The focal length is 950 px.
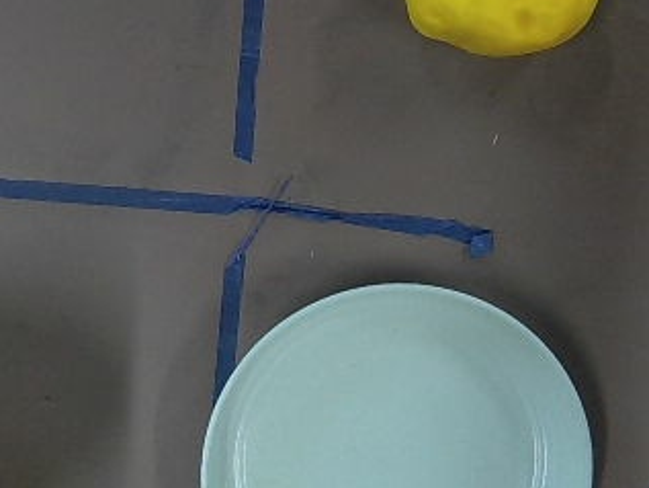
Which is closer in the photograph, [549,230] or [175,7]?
[175,7]

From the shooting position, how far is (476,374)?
50.6 centimetres

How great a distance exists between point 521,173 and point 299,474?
0.195m

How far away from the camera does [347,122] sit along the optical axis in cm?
49.6

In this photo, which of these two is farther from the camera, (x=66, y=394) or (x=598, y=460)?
(x=598, y=460)

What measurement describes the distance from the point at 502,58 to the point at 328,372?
0.184 m

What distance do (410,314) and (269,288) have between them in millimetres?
74

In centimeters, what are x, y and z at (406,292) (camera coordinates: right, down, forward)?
(4.1, 2.5, 48.9)

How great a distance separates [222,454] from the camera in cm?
48.9

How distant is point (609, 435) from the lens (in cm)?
52.7

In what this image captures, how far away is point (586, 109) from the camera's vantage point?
0.508 m

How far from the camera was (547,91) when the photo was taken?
0.504 m

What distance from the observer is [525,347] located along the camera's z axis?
498 millimetres

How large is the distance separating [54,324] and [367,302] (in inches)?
6.48

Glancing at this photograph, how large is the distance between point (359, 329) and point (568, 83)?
16.5 cm

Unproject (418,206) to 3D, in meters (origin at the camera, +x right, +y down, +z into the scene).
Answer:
(0.049, -0.020, 0.504)

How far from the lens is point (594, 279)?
1.698 feet

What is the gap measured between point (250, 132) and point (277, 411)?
0.477ft

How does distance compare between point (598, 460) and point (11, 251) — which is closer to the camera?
point (11, 251)

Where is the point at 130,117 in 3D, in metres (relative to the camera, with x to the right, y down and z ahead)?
(-0.100, -0.065, 0.484)

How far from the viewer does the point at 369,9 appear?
491mm
